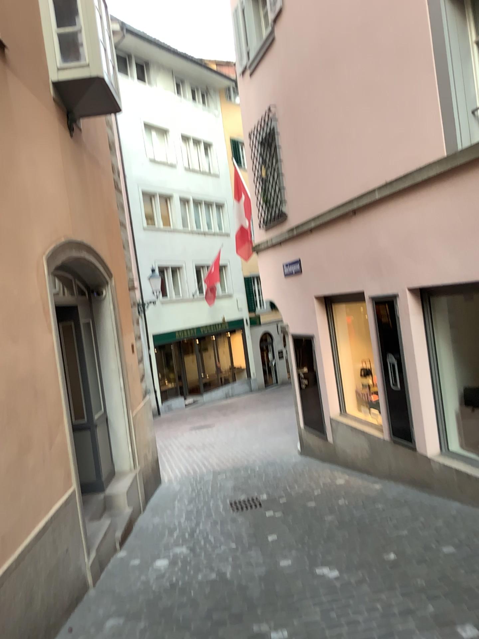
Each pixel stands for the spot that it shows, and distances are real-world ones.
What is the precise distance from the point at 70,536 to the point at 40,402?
1.10m

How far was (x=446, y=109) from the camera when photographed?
4512 millimetres

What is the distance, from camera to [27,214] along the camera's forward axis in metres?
3.91

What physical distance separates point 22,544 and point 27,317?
145 centimetres

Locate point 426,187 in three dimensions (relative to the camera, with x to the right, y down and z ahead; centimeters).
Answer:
(168, -118, 480)

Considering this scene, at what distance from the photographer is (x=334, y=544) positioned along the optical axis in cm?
448

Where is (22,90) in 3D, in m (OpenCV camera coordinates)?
(-1.68, -1.75, 4.10)

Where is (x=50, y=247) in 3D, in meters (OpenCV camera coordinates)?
(-1.59, -0.59, 4.43)

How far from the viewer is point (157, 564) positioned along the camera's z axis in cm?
452

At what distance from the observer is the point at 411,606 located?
10.6ft

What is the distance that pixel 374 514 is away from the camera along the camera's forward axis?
498 cm

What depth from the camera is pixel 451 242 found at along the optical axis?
15.2ft

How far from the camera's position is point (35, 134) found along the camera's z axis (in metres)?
4.24

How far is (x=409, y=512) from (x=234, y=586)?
1.86 metres

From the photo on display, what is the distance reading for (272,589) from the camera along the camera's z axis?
382 centimetres

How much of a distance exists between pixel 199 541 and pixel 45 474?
1.94 metres
